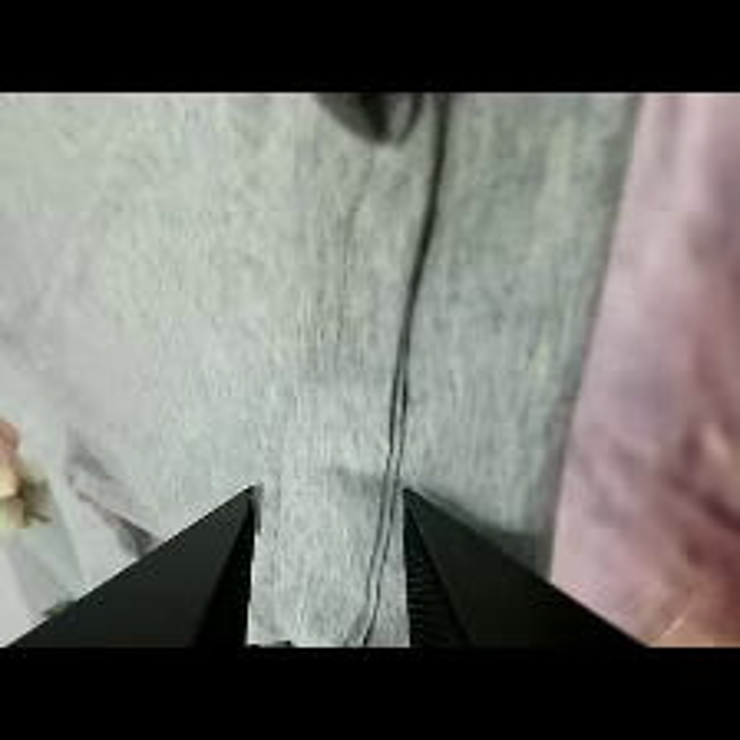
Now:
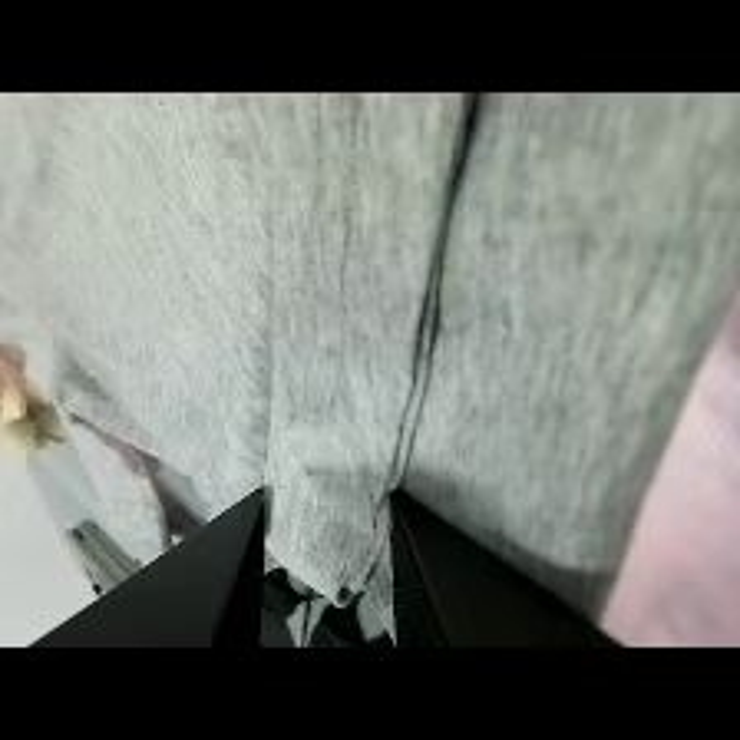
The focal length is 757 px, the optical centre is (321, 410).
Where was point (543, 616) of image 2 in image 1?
on the gripper
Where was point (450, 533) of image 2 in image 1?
on the gripper
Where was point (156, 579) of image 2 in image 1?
on the gripper
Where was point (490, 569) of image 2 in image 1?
on the gripper
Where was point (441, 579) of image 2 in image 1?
on the gripper
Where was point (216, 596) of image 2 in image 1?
on the gripper
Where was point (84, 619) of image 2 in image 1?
on the gripper
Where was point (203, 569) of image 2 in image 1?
on the gripper
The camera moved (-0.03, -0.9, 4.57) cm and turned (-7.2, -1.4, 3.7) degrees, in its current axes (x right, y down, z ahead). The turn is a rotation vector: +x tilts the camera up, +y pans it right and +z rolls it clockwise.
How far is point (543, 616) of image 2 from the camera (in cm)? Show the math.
In image 1: it moves with the camera, so can't triangulate
Estimated depth: about 13.2 cm
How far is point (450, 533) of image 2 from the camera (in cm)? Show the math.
In image 1: it moves with the camera, so can't triangulate
Estimated depth: about 16.9 cm
